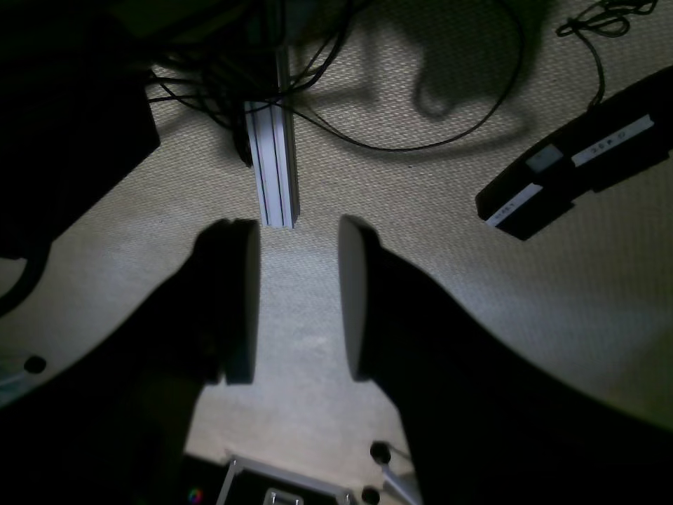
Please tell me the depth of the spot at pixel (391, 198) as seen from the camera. 0.680m, roughly.
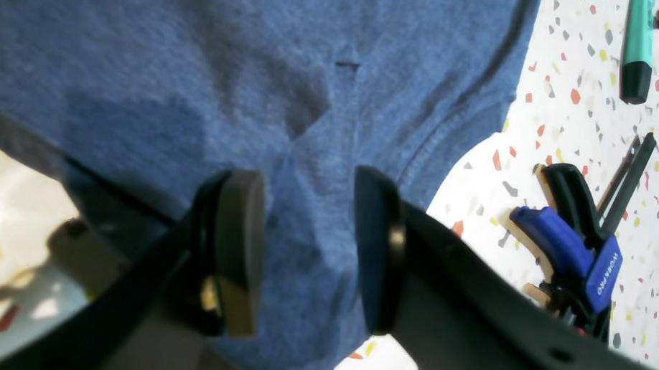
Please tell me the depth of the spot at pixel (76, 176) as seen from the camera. 0.130m, roughly.
